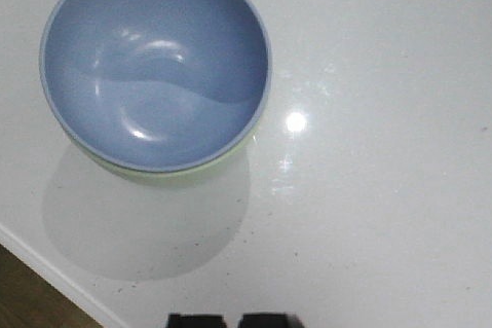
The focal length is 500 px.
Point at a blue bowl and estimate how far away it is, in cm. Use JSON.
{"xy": [155, 69], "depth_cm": 35.2}
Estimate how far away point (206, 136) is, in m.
0.34
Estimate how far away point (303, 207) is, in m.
0.34
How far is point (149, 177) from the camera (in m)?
0.28
